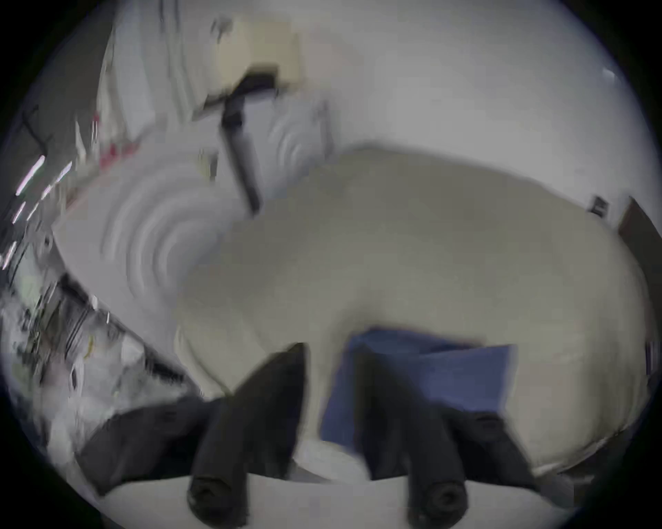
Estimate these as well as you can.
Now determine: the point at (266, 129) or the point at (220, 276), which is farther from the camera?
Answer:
point at (266, 129)
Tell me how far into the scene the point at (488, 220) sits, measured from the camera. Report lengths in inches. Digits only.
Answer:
17.3
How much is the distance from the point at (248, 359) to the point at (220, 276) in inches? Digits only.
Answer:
9.7
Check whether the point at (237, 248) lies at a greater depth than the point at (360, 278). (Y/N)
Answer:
Y
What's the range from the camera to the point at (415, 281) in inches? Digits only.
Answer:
13.6
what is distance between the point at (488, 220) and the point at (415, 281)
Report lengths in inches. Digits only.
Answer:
13.7
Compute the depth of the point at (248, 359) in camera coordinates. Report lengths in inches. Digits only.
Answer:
11.2
